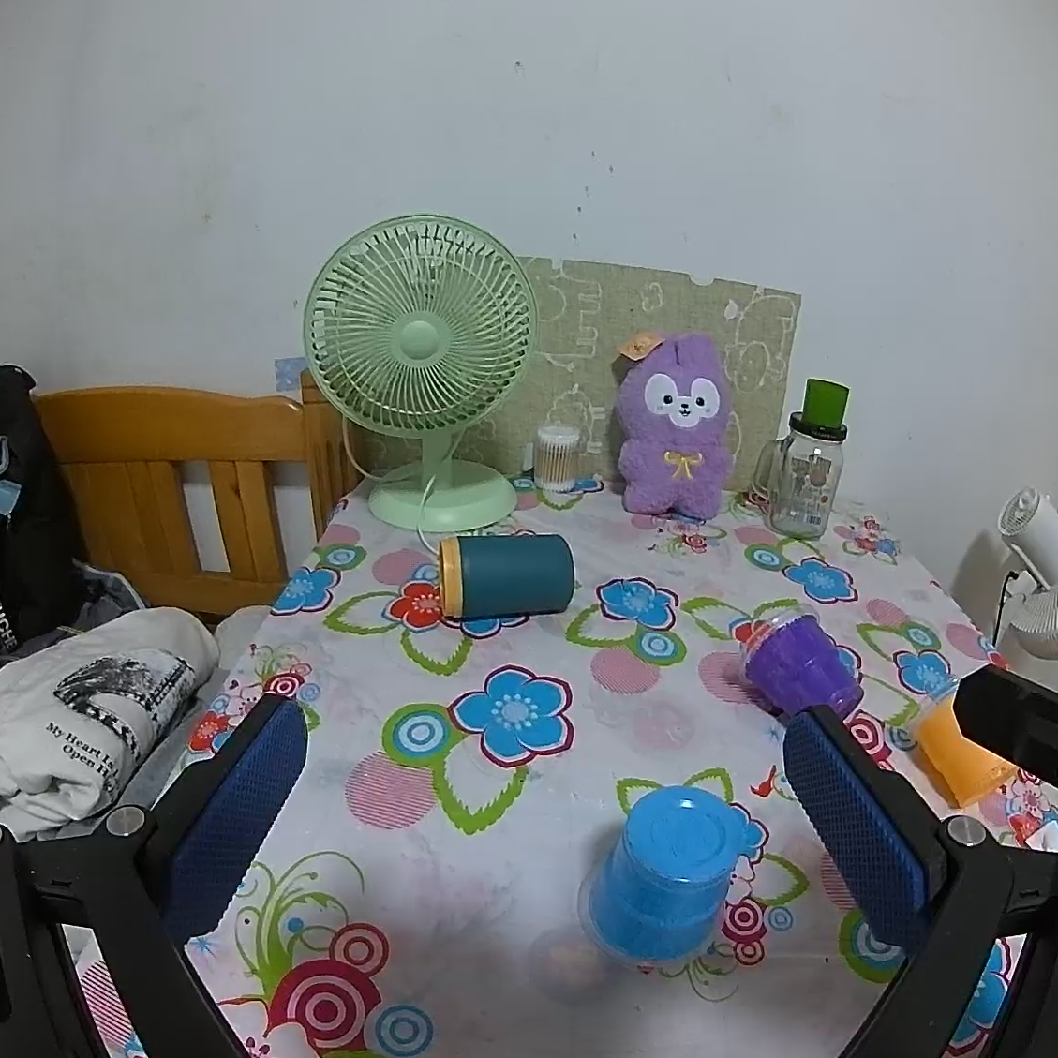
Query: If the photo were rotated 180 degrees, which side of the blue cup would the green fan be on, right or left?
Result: Right
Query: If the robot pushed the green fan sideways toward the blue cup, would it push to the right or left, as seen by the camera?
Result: Right
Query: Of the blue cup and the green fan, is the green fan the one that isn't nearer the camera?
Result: Yes
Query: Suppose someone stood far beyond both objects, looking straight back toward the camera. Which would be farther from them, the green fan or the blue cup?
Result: The blue cup
